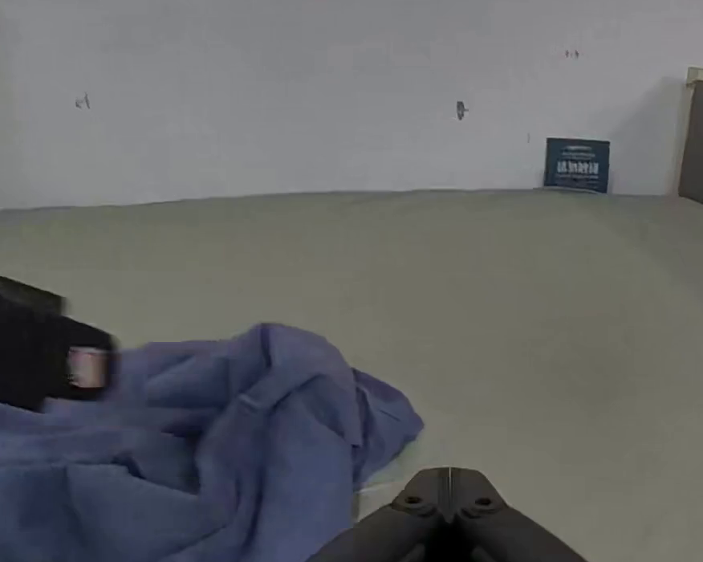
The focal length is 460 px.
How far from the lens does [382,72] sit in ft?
3.193

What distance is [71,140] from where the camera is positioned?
3.537 feet

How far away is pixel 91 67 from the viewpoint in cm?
99.4

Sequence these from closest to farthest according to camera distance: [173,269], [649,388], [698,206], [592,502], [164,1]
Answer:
1. [592,502]
2. [649,388]
3. [173,269]
4. [698,206]
5. [164,1]

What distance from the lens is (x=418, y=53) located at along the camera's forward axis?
37.35 inches

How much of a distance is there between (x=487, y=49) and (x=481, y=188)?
34.1 cm

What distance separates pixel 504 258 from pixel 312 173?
1.952 feet

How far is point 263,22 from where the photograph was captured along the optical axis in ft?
3.077

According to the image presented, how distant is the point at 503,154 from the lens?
103.4cm

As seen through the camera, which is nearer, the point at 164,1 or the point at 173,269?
the point at 173,269

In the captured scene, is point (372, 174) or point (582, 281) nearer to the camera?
point (582, 281)

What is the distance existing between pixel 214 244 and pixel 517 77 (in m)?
0.762

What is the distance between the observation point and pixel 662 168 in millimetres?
1003

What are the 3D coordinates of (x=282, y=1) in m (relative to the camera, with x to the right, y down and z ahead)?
(-0.186, -0.624, 0.914)

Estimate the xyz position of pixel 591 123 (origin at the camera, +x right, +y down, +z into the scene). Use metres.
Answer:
(0.583, -0.400, 0.978)

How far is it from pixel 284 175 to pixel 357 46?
1.143 ft

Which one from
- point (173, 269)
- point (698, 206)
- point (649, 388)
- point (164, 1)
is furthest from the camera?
point (164, 1)

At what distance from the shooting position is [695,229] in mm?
669

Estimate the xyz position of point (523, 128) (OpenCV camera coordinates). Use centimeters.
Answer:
(40.3, -37.3, 100.2)

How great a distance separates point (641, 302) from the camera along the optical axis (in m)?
0.483

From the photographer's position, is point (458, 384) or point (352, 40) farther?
point (352, 40)

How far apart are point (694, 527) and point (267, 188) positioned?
41.90 inches

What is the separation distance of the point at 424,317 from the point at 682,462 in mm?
309
